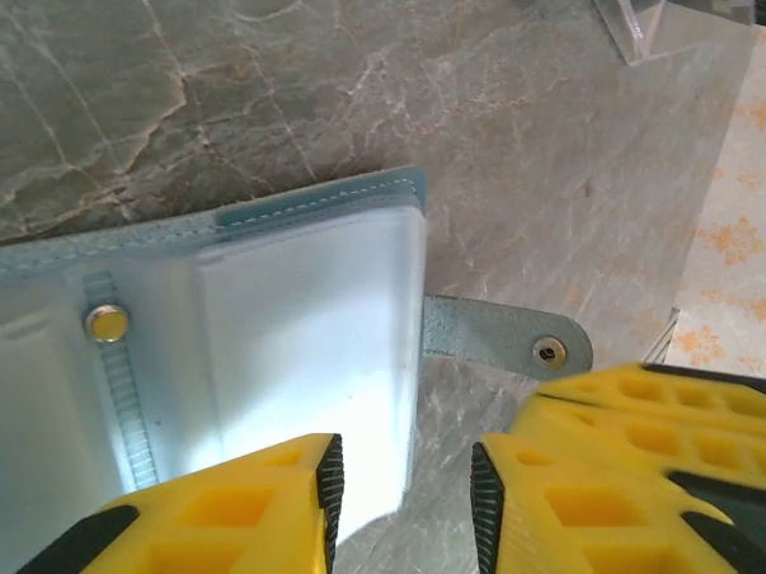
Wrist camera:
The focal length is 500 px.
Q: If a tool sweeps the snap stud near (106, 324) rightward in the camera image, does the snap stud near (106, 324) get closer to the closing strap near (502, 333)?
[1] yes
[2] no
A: [1] yes
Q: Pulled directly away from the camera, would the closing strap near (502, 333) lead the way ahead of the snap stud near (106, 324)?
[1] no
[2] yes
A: [2] yes
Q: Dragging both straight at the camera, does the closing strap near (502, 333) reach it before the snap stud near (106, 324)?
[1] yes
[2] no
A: [2] no
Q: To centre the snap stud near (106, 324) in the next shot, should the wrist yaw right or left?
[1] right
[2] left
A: [2] left
